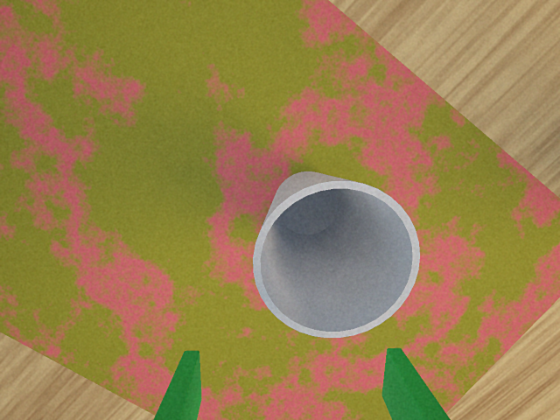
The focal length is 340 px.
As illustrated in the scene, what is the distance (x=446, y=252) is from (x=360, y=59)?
0.495 feet

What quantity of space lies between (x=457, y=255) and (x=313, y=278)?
0.437ft

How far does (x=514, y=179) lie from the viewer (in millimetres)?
244

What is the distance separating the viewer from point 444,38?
222 mm

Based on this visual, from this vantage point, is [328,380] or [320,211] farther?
[328,380]

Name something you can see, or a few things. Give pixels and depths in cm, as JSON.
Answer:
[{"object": "cup", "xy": [334, 255], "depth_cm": 20.7}]

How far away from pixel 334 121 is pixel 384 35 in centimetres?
6.1

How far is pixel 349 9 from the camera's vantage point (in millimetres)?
216

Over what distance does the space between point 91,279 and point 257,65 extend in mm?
192

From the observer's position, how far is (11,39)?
212 mm

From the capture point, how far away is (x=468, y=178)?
0.243 metres

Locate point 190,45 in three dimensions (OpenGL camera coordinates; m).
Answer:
(-0.056, 0.103, -0.216)

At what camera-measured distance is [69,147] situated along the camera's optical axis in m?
0.228

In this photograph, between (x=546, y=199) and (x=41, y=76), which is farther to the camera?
(x=546, y=199)

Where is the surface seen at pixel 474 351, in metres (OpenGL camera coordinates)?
(0.157, -0.114, -0.277)

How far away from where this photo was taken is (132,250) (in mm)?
247

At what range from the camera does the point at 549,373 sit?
0.286 meters

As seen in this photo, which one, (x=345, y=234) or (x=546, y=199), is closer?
(x=345, y=234)
